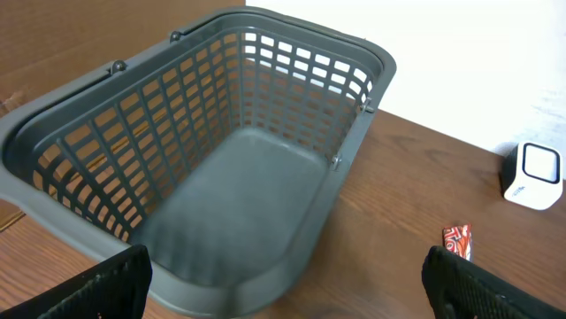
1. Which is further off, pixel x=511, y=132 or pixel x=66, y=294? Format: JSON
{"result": "pixel x=511, y=132"}
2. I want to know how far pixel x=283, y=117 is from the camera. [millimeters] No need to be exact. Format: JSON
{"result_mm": 577}
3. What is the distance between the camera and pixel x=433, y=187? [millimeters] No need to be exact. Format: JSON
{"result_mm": 622}
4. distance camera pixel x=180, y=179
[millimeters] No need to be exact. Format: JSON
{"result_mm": 511}
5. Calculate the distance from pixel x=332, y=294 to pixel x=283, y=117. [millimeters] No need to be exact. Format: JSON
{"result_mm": 332}
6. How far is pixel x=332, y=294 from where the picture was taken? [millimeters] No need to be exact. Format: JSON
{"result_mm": 456}
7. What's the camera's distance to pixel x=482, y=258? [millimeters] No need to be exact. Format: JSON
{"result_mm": 520}
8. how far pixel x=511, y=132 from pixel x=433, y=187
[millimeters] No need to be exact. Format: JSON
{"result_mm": 246}
